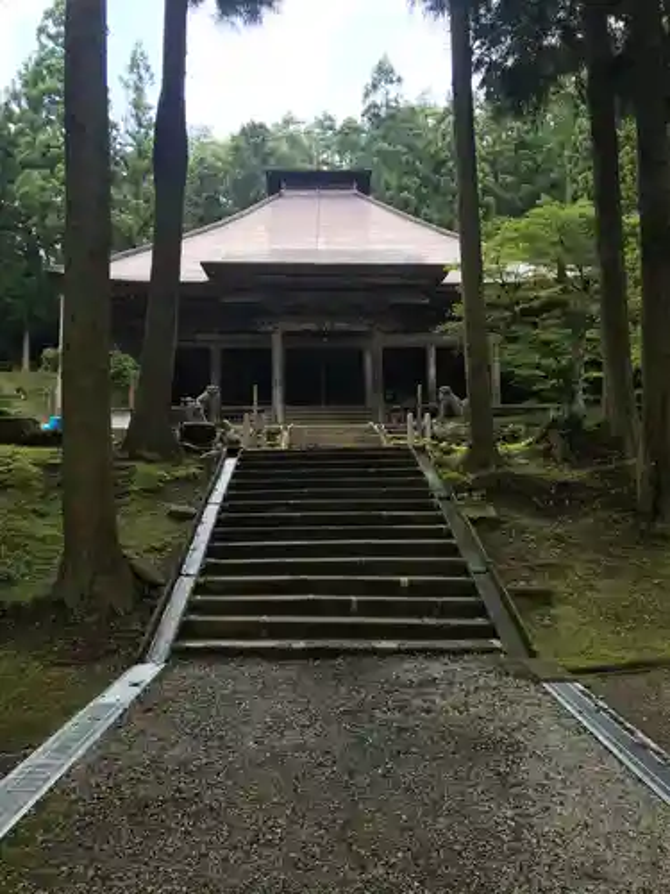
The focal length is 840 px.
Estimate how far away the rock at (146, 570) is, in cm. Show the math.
Endpoints: (127, 556), (164, 584)
Physical size ≈ 38.3 cm
Size in the image = sqrt((164 - 127)^2 + (584 - 556)^2) = 46 px
Depth = focal length * physical size / size in the image = 840 * 38.3 / 46 = 699.4 cm
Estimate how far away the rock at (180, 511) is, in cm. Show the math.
Endpoints: (166, 511), (198, 511)
Physical size ≈ 33.4 cm
Size in the image = 198 - 166 = 32 px
Depth = focal length * physical size / size in the image = 840 * 33.4 / 32 = 876.8 cm
